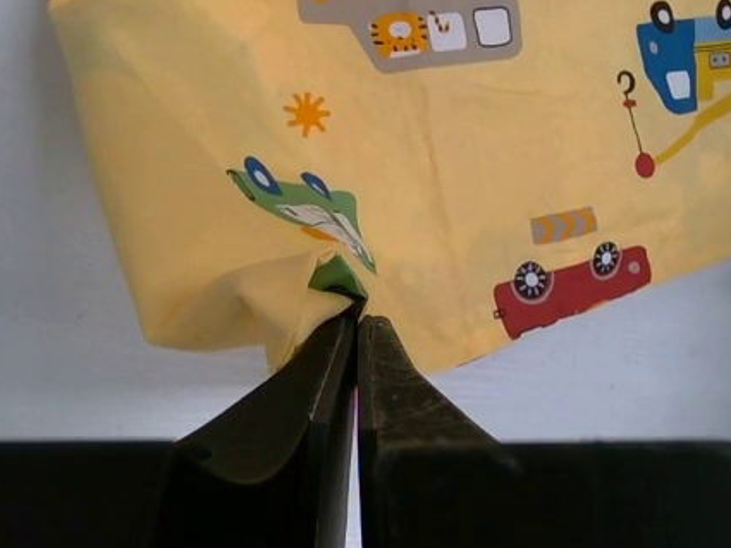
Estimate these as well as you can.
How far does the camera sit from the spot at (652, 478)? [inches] 1.3 in
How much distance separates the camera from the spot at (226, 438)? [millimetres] 80 mm
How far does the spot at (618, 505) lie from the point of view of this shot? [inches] 1.3 in
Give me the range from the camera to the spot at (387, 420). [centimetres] 8.6 cm
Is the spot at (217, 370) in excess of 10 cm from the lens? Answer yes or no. Yes
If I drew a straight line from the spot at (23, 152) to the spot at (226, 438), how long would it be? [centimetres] 22.0 cm
